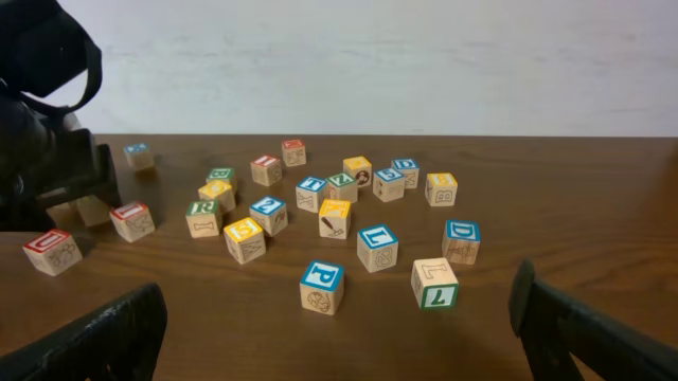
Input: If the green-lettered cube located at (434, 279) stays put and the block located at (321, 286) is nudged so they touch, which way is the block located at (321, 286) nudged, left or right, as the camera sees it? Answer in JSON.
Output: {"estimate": "right"}
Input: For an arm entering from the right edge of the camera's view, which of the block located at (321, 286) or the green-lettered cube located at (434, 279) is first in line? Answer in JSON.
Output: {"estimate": "the green-lettered cube"}
